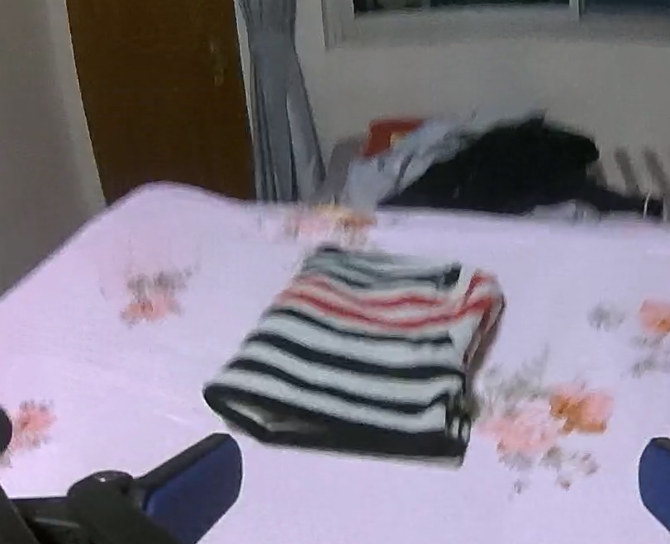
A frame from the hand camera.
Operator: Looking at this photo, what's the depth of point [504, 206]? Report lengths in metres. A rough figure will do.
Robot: about 1.38 m
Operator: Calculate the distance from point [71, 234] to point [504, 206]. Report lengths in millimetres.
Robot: about 2174 mm
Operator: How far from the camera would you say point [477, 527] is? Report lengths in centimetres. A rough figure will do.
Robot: about 41 cm
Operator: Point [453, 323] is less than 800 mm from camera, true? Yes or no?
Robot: yes
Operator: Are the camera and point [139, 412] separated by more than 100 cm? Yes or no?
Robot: no
